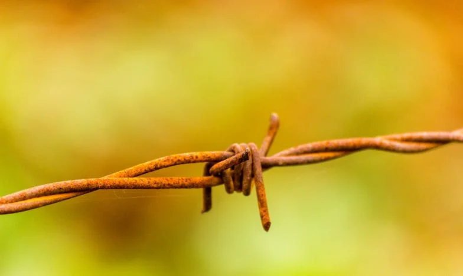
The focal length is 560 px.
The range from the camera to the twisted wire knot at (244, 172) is 12 centimeters.
